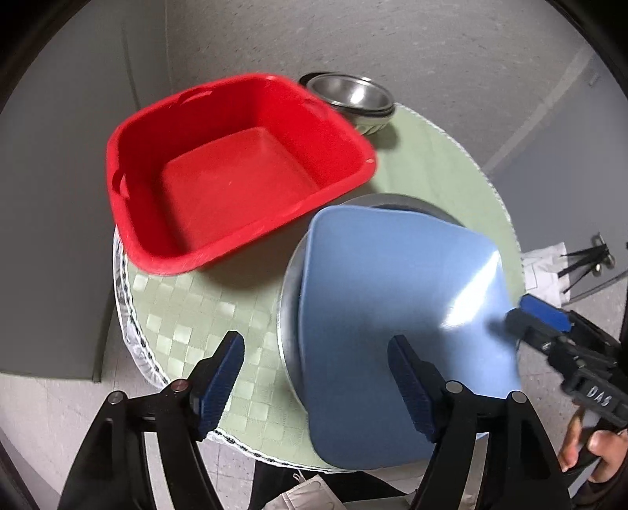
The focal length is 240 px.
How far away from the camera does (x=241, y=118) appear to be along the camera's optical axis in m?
0.341

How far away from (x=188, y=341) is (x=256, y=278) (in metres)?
0.117

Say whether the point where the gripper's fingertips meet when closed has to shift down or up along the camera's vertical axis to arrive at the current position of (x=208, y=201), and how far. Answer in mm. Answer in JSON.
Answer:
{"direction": "up", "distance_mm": 127}

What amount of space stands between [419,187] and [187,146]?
390 mm

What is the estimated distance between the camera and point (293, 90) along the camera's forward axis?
0.283m

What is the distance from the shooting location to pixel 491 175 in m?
1.222

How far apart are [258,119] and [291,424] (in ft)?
1.515

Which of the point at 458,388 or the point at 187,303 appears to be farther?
the point at 187,303

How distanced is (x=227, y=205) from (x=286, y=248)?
10.1 cm

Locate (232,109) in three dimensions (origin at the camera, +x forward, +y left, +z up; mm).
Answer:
(314, 129, 251)

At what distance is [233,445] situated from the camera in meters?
0.230

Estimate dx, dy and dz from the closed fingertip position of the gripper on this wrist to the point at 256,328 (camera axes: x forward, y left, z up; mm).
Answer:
(149, 68, -37)

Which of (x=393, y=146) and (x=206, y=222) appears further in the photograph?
(x=393, y=146)

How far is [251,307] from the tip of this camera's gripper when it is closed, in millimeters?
173

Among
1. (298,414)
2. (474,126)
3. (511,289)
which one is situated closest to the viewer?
(298,414)

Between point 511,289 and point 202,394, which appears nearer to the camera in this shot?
point 202,394

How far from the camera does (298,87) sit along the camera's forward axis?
286 mm

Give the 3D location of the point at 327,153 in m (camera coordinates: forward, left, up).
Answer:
(0.301, -0.018, 0.151)

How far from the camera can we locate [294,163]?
14.02 inches

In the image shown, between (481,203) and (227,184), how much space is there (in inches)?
18.96

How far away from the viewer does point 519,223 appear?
100.6cm

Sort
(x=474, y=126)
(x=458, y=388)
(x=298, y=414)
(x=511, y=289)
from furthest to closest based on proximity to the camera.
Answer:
(x=474, y=126), (x=511, y=289), (x=298, y=414), (x=458, y=388)

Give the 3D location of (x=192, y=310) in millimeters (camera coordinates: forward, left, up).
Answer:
(268, 148, -52)

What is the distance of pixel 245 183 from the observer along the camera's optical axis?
1.086ft

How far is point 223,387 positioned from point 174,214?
0.288 m

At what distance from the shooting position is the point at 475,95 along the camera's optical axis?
79.8 cm

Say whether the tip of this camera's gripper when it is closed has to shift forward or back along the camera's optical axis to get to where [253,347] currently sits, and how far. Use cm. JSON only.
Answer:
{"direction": "forward", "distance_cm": 14.1}
